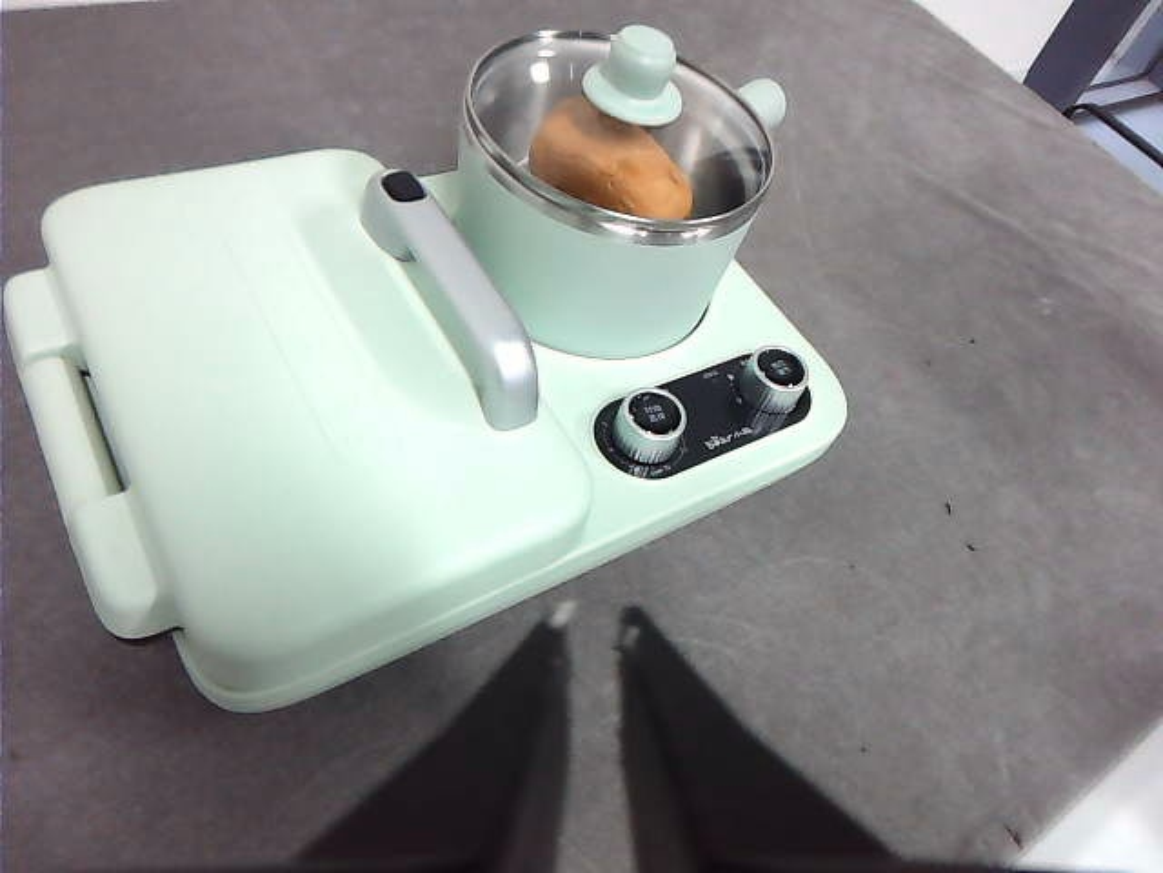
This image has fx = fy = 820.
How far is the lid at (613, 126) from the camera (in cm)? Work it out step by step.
Real span ≈ 15.7 cm
Opposite edges: (465, 94), (772, 162)
Span in pixels = √((772 - 465)² + (162 - 94)²) = 314 px
Depth = focal length · real span / span in pixels = 820 · 15.7 / 314 = 41.0 cm
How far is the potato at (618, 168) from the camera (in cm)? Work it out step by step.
Real span ≈ 8.7 cm
Opposite edges: (541, 127), (690, 206)
Span in pixels = √((690 - 541)² + (206 - 127)²) = 169 px
Depth = focal length · real span / span in pixels = 820 · 8.7 / 169 = 42.2 cm
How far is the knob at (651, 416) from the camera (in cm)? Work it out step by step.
Real span ≈ 3.9 cm
Opposite edges: (637, 461), (661, 389)
Span in pixels = √((661 - 637)² + (461 - 389)²) = 76 px
Depth = focal length · real span / span in pixels = 820 · 3.9 / 76 = 42.1 cm
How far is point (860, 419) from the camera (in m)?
0.535
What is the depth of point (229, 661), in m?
0.283
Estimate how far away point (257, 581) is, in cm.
29.3
